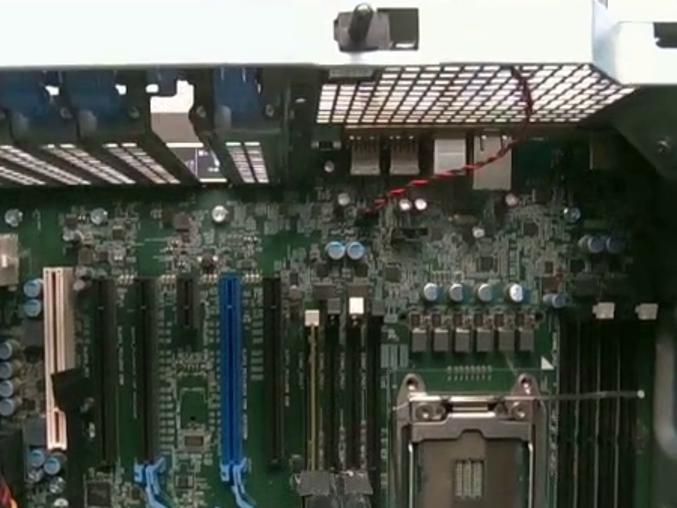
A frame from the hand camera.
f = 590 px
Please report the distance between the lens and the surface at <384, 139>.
Roughly 27.8 cm

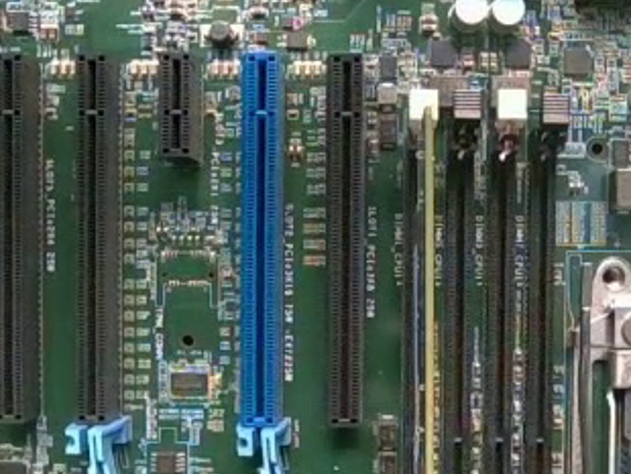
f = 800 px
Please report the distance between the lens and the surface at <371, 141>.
Roughly 20.3 cm

